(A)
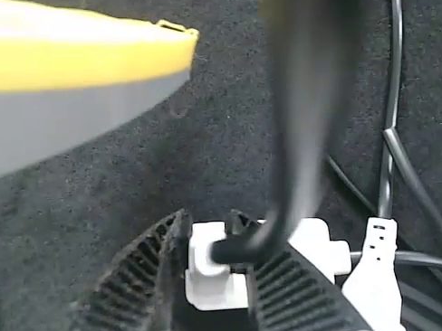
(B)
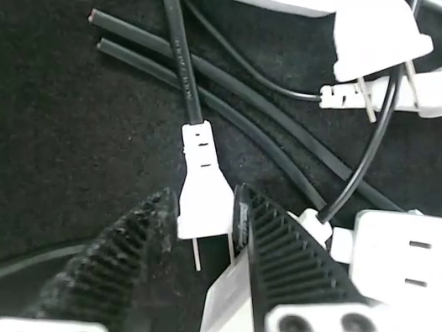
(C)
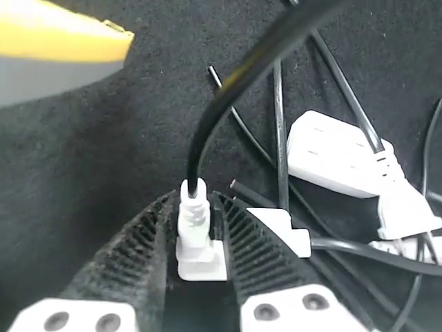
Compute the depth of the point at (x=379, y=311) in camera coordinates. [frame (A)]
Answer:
0.134 metres
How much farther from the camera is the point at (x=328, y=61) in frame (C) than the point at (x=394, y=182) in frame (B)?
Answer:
0.034 metres
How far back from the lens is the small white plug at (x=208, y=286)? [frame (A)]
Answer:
0.122 metres
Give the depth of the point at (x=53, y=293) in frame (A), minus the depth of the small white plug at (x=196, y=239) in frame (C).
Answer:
0.041 metres
